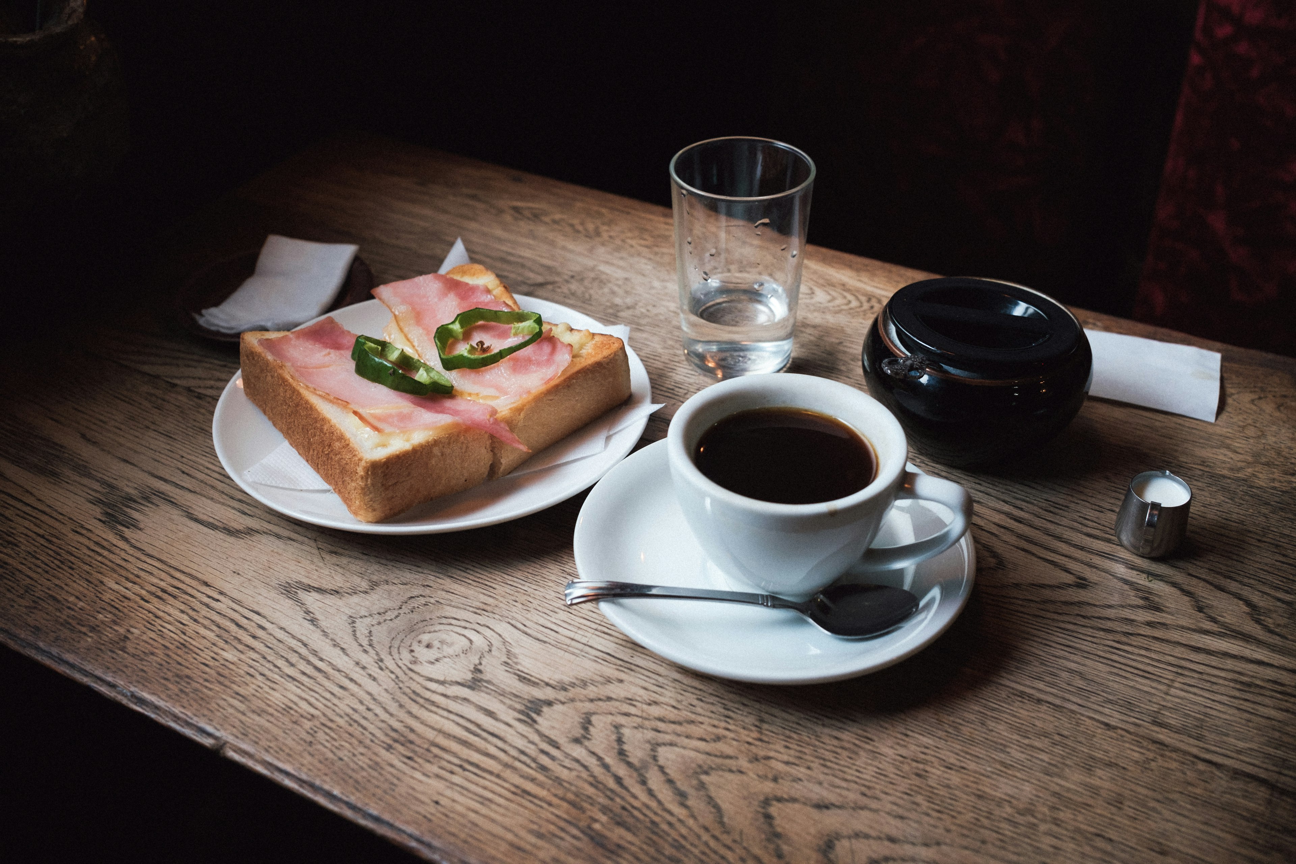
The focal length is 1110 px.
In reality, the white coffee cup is 3.0 in wide.
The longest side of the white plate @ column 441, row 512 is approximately 6.9 in.
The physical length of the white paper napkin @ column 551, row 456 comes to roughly 7.3 in.
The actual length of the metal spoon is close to 4.8 in.
